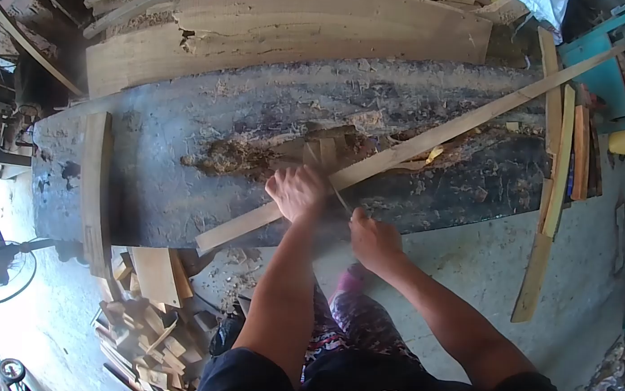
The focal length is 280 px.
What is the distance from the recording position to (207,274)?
1.245 metres

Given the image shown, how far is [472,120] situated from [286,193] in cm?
43.5

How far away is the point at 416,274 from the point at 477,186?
1.044 feet

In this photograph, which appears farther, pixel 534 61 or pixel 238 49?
pixel 534 61

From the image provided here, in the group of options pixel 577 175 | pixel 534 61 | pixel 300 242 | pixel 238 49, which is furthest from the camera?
pixel 534 61

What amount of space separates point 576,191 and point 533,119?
249mm

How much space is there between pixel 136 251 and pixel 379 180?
0.906 metres

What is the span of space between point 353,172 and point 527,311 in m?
0.617

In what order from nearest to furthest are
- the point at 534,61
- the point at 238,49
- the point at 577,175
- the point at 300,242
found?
the point at 300,242, the point at 577,175, the point at 238,49, the point at 534,61

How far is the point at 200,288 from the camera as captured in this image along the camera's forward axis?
1250 mm

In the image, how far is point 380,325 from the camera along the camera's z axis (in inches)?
28.39

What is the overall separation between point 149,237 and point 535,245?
0.956m

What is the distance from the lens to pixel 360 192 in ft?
1.823

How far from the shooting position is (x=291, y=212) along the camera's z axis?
0.525m

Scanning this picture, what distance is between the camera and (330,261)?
4.656ft

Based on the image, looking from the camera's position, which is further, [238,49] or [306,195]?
[238,49]

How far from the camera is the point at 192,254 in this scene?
96.9 cm

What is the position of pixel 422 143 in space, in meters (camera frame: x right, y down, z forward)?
(0.226, -0.106, 0.534)

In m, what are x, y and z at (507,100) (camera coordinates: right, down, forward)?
(0.467, -0.225, 0.518)

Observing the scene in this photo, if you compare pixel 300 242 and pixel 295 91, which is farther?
pixel 295 91

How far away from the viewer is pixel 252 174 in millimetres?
566

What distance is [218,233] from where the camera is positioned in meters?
0.555

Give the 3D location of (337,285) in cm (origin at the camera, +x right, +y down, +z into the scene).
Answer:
(10.8, 42.7, 125.6)
